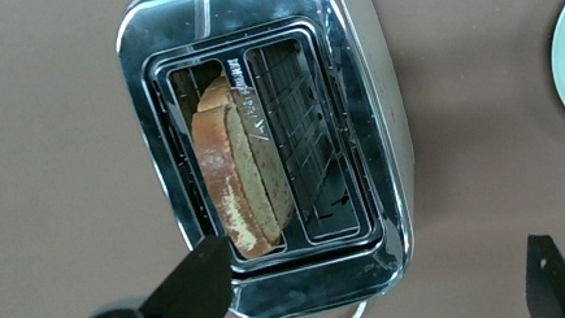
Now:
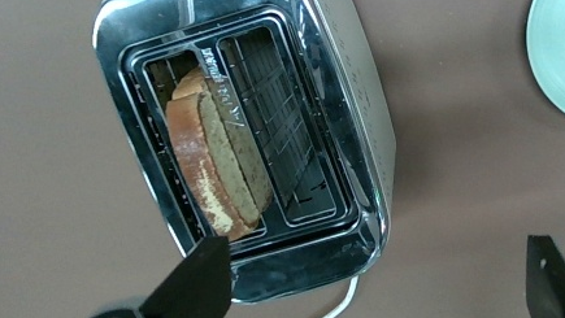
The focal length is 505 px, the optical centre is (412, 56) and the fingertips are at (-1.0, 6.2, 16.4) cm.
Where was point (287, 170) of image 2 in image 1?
[307, 184]
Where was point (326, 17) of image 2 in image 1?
[356, 30]
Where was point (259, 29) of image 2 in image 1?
[287, 40]
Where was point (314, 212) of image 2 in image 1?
[337, 229]
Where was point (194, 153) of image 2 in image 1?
[220, 169]
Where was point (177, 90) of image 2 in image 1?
[202, 101]
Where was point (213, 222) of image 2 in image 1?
[236, 240]
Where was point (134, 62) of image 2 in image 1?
[158, 71]
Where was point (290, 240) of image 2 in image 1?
[310, 258]
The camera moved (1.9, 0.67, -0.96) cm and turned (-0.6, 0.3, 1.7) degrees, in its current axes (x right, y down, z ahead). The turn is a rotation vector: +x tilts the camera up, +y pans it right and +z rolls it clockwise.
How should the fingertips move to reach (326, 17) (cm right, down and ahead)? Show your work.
Same point in image 1: (356, 30)
Lens distortion: small
Without the rotation = (356, 30) rotated by (0.6, -0.3, -1.7) degrees = (352, 26)
Parallax in x = 352 − 326 = 26 px
Pixels from centre = 352 − 412 = -60 px
Depth = (focal length × move right − pixels from centre × move ahead) ÷ parallax = (505 × 1.9 − (-60) × (-0.96)) ÷ 26 = (959.5 − 57.6) ÷ 26 = 901.9 ÷ 26 = 34.7 cm
Right of the camera = (x − centre x) × depth ÷ focal length = (326 − 412) × 34.7 ÷ 505 = -5.9 cm
Down from the camera = (y − centre y) × depth ÷ focal length = (17 − 56) × 34.7 ÷ 505 = -2.7 cm
From the fingertips = (right, down, depth) − fingertips = (-5.9, -2.7, 34.7) − (-1.0, 6.2, 16.4) = (-4.9, -8.9, 18.3) cm
Would closing now pinch that exact spot? no
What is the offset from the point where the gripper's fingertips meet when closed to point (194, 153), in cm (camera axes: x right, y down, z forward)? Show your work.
Same point in image 1: (220, 169)
Lens distortion: small
Without the rotation = (220, 169) rotated by (0.6, -0.3, -1.7) degrees = (221, 169)
Parallax in x = 221 − 194 = 27 px
Pixels from centre = 221 − 412 = -191 px
Depth = (focal length × move right − pixels from centre × move ahead) ÷ parallax = (505 × 1.9 − (-191) × (-0.96)) ÷ 27 = (959.5 − 183.36) ÷ 27 = 776.14 ÷ 27 = 28.7 cm
Right of the camera = (x − centre x) × depth ÷ focal length = (194 − 412) × 28.7 ÷ 505 = -12.4 cm
Down from the camera = (y − centre y) × depth ÷ focal length = (153 − 56) × 28.7 ÷ 505 = 5.5 cm
From the fingertips = (right, down, depth) − fingertips = (-12.4, 5.5, 28.7) − (-1.0, 6.2, 16.4) = (-11.4, -0.7, 12.3) cm
Would closing now pinch that exact spot? no
